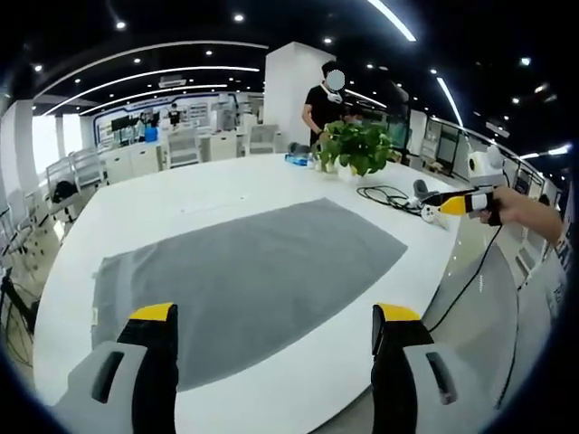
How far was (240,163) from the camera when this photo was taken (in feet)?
3.395

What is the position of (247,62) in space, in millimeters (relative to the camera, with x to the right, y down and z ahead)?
(-990, -4325, 3897)

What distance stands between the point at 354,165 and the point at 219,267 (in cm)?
68.1

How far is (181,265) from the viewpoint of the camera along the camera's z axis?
0.341 meters

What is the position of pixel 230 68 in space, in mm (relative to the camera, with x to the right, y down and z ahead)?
(-1507, -4299, 4021)

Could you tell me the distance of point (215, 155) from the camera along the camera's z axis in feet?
8.542

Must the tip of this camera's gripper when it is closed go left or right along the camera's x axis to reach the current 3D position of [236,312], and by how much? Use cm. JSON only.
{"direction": "left", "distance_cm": 7.1}

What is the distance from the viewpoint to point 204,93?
16.917 ft

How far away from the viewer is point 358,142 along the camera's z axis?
726 millimetres

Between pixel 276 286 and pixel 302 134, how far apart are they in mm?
3302

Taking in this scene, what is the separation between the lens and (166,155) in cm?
227.9

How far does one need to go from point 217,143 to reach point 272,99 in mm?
1747

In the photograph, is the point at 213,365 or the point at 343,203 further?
the point at 343,203

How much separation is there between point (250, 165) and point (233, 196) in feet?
1.348

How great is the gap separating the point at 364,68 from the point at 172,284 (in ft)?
17.346

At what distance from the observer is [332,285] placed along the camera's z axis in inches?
13.00

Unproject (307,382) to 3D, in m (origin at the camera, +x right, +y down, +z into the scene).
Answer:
(0.030, 0.207, 0.178)

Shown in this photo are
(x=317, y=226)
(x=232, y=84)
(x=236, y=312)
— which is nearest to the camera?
(x=236, y=312)

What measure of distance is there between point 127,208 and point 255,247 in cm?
52.9

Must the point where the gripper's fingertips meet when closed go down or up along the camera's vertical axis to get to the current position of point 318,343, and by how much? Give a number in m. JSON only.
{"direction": "down", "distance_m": 0.126}

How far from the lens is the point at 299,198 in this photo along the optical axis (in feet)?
2.154

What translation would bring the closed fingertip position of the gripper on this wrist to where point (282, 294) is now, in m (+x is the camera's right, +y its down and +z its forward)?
(0.001, 0.076, 0.185)

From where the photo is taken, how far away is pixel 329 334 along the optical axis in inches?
9.59

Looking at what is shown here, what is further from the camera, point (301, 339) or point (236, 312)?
point (236, 312)

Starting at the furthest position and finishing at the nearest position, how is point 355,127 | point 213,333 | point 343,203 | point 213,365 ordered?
point 355,127 → point 343,203 → point 213,333 → point 213,365

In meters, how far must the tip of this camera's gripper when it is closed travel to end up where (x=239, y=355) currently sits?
0.166

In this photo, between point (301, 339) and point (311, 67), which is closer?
point (301, 339)
